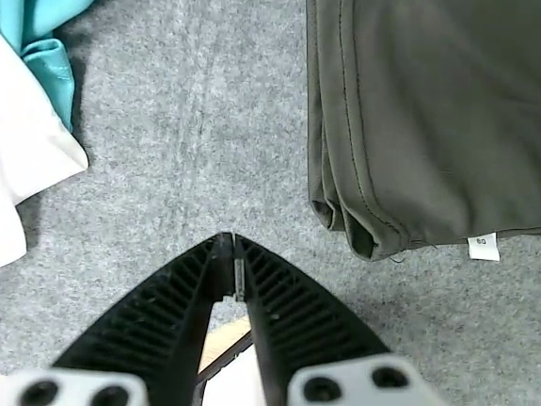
**Could you tell me whether the small white label would fit into a gap 3 centimeters wide?**
yes

